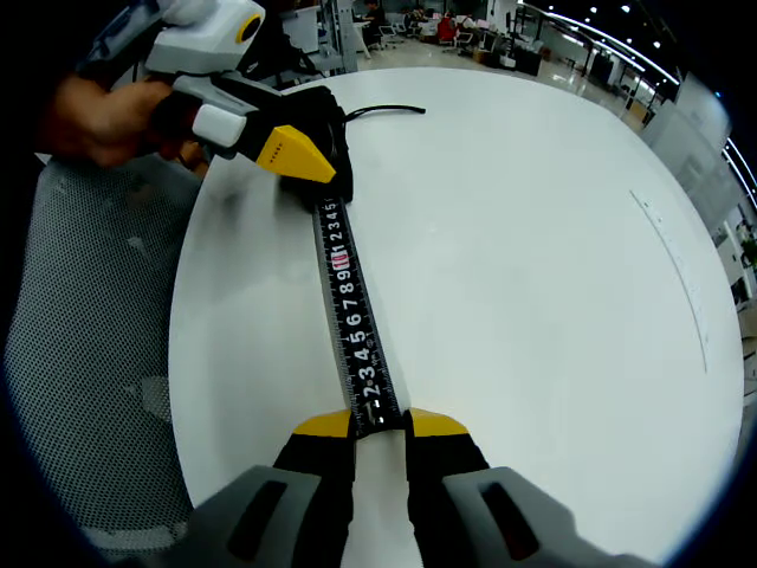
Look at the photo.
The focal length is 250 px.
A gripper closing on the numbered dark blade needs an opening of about 2cm.
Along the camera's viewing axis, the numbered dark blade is 12cm out.
